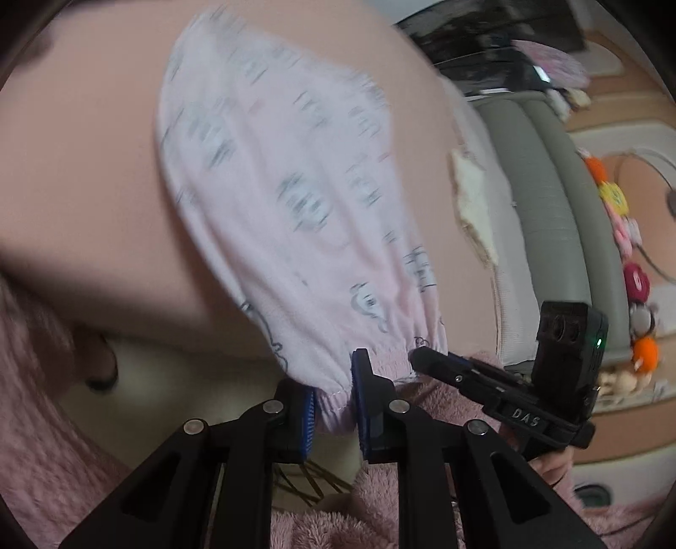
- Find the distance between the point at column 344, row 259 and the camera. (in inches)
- 7.0 inches
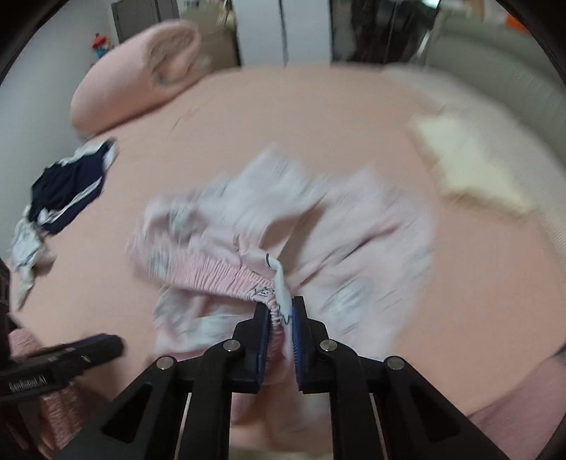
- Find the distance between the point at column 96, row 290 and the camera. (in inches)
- 7.4 inches
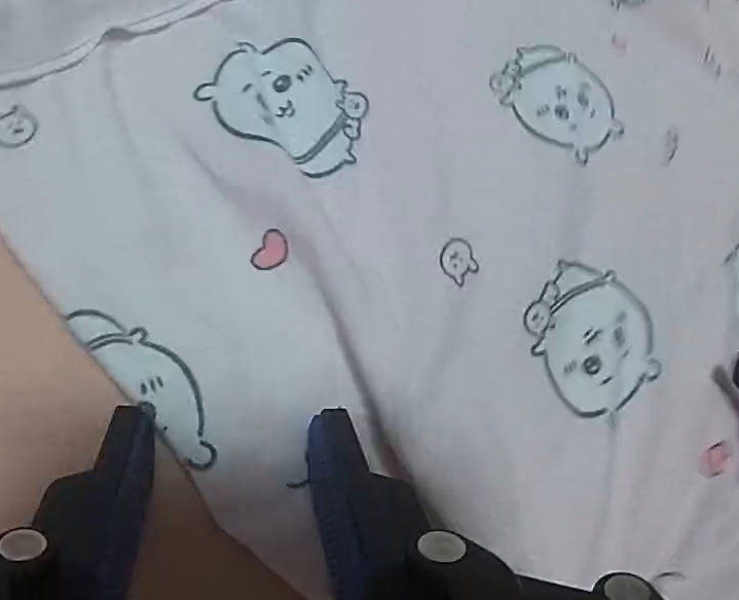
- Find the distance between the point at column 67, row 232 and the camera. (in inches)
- 5.0 inches
